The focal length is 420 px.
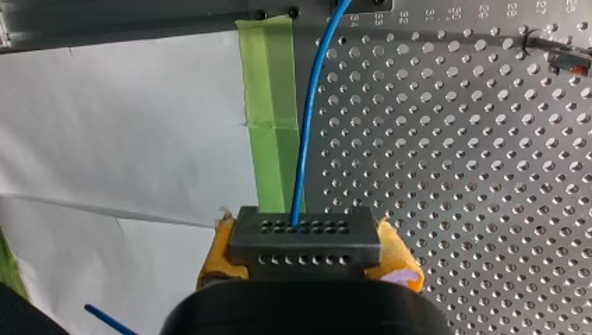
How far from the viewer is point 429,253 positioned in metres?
0.410

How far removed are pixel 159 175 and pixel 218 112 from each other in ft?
0.356

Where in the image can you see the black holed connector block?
(305, 235)

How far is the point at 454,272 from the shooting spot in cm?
41.3

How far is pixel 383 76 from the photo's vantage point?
0.364 metres

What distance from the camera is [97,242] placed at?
0.528 metres

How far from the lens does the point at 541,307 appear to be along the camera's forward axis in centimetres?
39.9

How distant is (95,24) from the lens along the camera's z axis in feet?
1.386

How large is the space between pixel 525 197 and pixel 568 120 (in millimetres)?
72

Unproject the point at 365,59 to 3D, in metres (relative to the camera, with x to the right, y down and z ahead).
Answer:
(0.058, -0.103, 0.360)

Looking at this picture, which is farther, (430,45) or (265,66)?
(265,66)

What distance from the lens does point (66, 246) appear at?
54.6 centimetres

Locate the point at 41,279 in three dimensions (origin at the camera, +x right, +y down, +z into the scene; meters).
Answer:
(-0.355, 0.139, 0.584)

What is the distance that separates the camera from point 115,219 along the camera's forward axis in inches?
19.87

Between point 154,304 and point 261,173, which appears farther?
point 154,304

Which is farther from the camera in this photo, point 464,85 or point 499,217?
point 499,217

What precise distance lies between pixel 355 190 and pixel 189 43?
0.209 m

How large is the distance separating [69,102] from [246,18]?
0.741 feet
